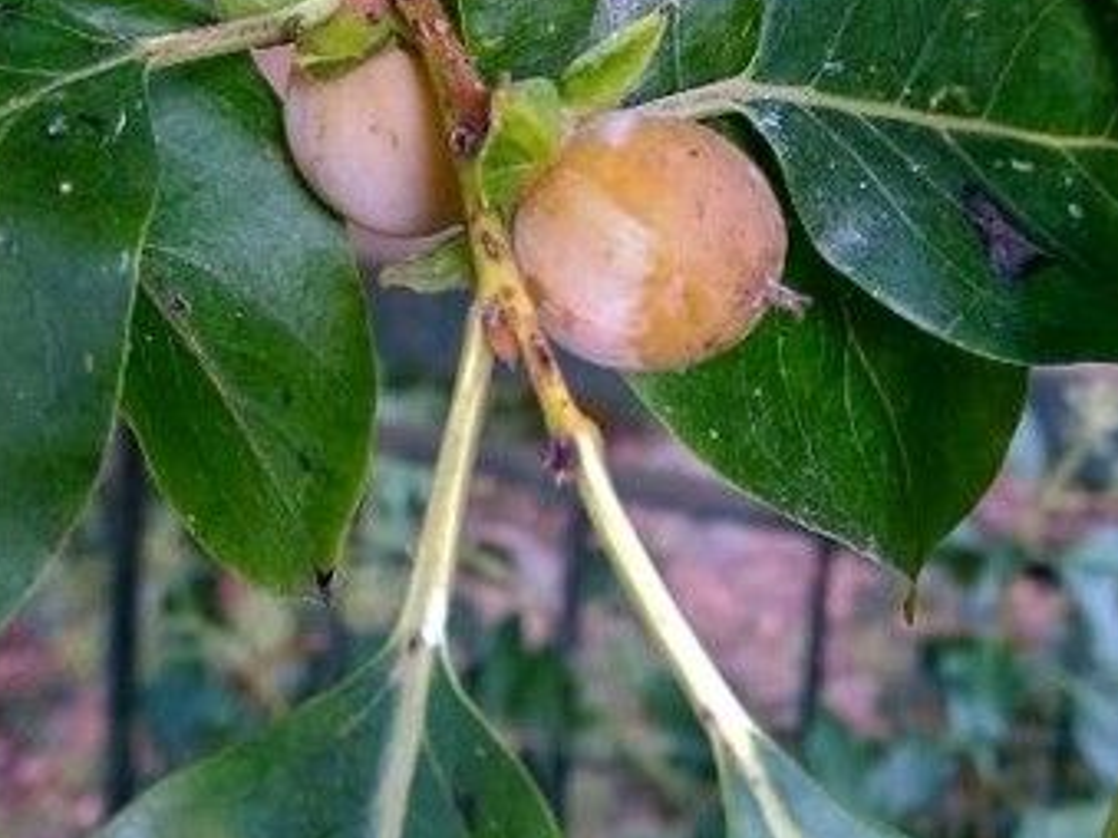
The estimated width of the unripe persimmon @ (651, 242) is 2 centimeters.
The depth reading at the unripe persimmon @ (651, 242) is 23 centimeters.
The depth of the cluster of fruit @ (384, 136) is 25 centimeters.
